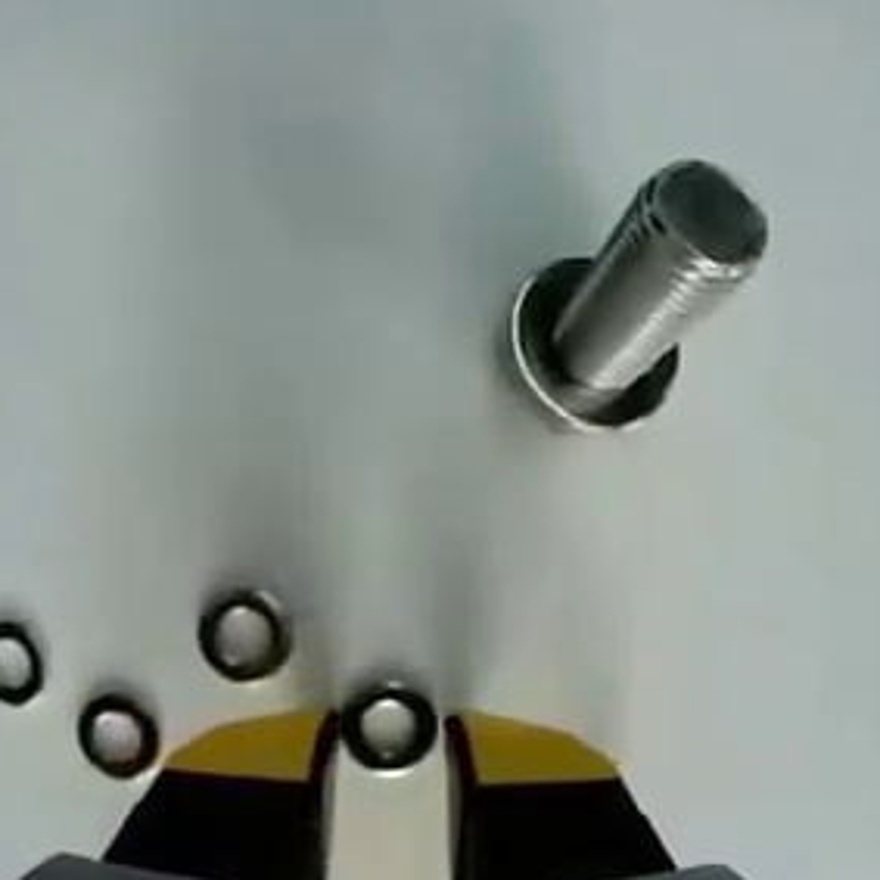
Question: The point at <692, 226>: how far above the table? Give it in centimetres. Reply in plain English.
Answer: Its height is 6.6 centimetres.

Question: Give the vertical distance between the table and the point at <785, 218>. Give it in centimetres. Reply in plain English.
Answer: It's 0.0 centimetres up.

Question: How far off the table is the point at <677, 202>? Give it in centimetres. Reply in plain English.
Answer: It's 6.6 centimetres up.

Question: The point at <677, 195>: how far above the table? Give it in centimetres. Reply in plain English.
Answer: Its height is 6.6 centimetres.

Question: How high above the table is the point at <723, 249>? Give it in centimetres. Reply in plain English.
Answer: Its height is 6.6 centimetres.

